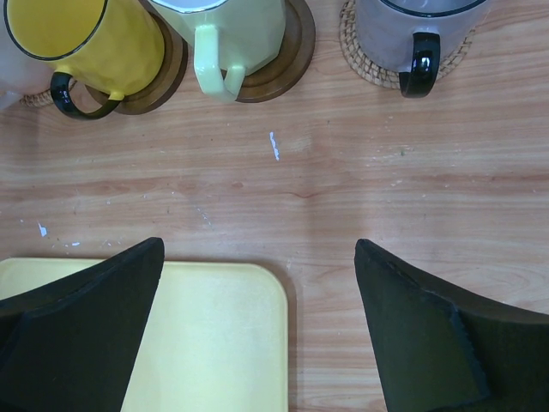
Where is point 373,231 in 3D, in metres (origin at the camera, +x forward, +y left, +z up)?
(0.274, -0.083, -0.023)

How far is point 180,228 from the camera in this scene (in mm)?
308

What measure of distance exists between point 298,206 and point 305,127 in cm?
6.9

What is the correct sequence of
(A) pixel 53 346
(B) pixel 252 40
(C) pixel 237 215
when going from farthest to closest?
(C) pixel 237 215
(B) pixel 252 40
(A) pixel 53 346

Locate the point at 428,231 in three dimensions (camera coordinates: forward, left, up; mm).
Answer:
(266, -125, -22)

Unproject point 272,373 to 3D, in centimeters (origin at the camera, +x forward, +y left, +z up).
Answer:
(28.1, 0.0, -14.4)

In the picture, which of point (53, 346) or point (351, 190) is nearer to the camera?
point (53, 346)

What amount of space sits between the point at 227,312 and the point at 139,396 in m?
0.119

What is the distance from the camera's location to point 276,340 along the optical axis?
282 mm

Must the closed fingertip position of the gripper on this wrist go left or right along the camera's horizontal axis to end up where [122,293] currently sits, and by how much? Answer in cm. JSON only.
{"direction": "left", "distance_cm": 4.3}

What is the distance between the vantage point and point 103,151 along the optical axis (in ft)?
1.078

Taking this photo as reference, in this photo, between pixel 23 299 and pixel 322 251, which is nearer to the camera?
pixel 23 299

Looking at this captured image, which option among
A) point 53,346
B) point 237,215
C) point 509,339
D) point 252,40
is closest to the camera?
point 509,339

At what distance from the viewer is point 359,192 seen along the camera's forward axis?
0.278 m

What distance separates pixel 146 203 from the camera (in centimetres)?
31.6

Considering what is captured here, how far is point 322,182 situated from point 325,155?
0.023 m

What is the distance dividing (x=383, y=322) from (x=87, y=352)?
0.300ft

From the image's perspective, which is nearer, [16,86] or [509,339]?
[509,339]

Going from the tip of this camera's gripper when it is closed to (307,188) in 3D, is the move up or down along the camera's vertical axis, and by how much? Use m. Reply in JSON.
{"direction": "up", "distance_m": 0.033}

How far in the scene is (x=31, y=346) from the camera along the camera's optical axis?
0.069m

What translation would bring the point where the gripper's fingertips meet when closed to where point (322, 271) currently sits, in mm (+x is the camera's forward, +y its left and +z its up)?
(132, -48, -37)

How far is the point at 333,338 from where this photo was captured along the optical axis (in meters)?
0.276

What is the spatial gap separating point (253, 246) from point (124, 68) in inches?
7.20

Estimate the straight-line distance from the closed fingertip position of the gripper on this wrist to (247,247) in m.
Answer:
0.148

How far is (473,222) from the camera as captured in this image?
0.852 ft

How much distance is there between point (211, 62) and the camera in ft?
0.633

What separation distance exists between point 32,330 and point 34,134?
0.355 metres
